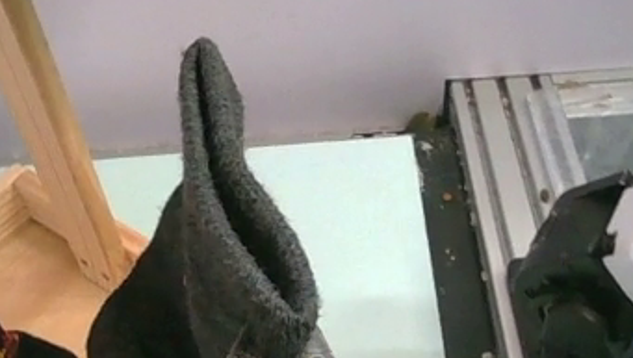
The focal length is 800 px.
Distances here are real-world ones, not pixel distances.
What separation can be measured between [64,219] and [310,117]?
28.3 centimetres

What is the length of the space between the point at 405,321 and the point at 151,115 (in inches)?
12.90

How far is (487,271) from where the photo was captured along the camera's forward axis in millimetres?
592

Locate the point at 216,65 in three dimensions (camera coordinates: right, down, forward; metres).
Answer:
(-0.020, -0.022, 0.158)

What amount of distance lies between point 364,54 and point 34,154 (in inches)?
12.46

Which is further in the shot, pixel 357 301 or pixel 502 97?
pixel 502 97

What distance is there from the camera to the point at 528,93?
2.348ft

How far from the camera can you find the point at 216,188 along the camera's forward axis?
140 mm

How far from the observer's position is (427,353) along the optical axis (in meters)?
0.543

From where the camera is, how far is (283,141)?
30.52 inches

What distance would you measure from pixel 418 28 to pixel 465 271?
21.8cm

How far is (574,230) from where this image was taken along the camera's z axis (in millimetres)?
436

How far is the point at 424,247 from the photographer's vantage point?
61.0cm

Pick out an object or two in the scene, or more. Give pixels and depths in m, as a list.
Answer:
- black sock (219, 243): 0.132 m

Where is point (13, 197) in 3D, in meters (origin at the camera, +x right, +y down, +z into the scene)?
(-0.240, 0.015, 0.625)

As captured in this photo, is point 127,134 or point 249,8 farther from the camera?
point 127,134

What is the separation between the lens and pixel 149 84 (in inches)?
28.49

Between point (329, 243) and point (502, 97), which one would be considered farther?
point (502, 97)
